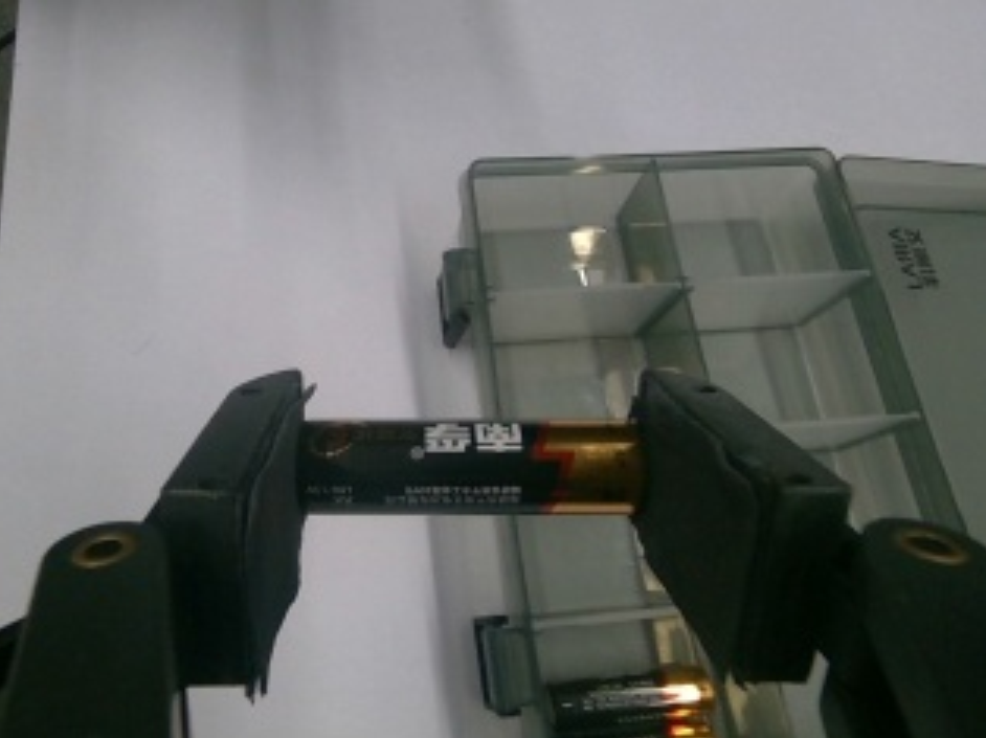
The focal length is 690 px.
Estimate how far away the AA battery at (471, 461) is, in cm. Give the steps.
Real size ≈ 1.2 cm
Edges: (471, 422), (471, 513)
Apparent size = 513 - 422 = 91 px
Depth = focal length * real size / apparent size = 690 * 1.2 / 91 = 9.1 cm
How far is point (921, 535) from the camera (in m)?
0.065
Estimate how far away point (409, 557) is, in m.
0.225
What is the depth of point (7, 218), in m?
0.258
